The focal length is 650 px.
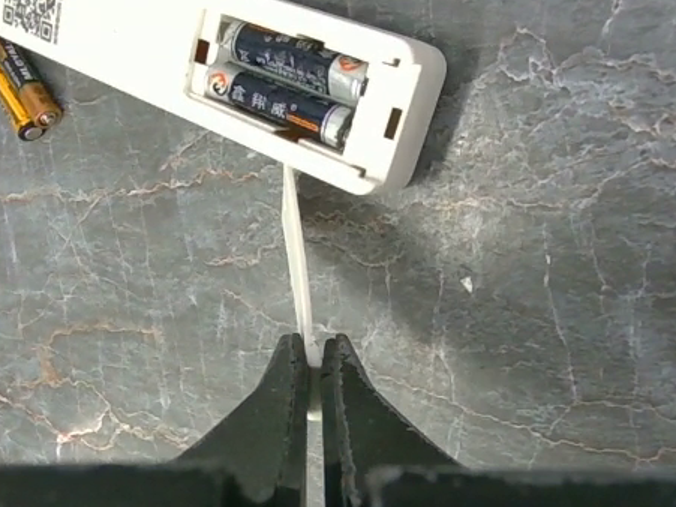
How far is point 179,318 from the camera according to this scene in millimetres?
213

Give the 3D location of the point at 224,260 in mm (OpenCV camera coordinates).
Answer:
(-35, 2, 199)

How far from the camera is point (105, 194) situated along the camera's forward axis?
222 millimetres

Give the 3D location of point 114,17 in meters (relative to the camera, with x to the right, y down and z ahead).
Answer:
(-0.061, -0.065, 0.178)

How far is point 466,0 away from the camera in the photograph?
0.149 meters

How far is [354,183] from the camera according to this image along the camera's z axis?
14.9 centimetres

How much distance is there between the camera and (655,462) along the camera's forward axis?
143 mm

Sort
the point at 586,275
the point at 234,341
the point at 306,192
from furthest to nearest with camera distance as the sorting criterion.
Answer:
1. the point at 234,341
2. the point at 306,192
3. the point at 586,275

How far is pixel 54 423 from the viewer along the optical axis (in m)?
0.260

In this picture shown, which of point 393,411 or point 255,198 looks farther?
point 255,198

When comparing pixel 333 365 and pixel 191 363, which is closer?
pixel 333 365

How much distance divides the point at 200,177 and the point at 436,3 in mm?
87

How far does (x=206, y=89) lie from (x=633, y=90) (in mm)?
101

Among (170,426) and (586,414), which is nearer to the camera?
(586,414)

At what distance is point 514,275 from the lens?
153mm

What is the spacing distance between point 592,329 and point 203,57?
11.6 cm

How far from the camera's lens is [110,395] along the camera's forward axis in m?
0.238

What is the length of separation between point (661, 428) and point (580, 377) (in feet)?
0.064

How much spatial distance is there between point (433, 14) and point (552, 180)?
48mm

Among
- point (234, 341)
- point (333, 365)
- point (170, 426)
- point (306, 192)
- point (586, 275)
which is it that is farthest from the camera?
point (170, 426)

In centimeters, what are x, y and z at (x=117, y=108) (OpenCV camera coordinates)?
(-7.3, -4.8, 21.3)

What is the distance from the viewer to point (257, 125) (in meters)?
0.161
